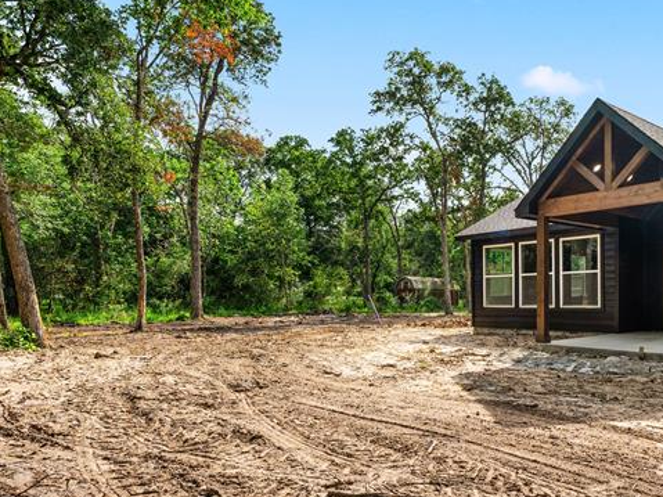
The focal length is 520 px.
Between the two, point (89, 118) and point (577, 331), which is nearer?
point (577, 331)

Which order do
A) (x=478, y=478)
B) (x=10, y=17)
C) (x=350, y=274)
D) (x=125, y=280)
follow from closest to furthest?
(x=478, y=478) < (x=10, y=17) < (x=125, y=280) < (x=350, y=274)

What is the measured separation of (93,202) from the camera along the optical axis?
18.3m

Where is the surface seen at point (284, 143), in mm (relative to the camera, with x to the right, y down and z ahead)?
(-2507, -6884, 38254)

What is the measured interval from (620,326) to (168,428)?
9.96 metres

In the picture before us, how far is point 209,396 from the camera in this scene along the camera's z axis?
6945mm

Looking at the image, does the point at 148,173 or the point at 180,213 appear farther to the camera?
the point at 180,213

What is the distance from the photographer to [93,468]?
179 inches

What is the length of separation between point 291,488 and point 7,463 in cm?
253

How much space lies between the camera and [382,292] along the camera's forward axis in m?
30.5

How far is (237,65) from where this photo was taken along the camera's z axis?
72.2ft

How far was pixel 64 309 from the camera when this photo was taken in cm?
2263

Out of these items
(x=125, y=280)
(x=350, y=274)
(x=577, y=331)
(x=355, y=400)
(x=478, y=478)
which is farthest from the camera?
(x=350, y=274)

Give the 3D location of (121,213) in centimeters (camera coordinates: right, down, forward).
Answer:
(-810, -118, 2469)

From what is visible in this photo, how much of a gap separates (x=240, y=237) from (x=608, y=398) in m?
22.5

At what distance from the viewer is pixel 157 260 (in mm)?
25541

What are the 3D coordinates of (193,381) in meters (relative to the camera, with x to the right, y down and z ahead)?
(-1.84, 1.96, 8.03)

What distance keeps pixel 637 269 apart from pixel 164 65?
16780 millimetres

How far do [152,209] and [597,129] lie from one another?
2116 cm

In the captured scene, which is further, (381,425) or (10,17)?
(10,17)

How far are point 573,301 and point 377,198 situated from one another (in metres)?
17.7

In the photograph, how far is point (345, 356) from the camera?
1000 cm

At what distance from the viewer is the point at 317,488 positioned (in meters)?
3.65
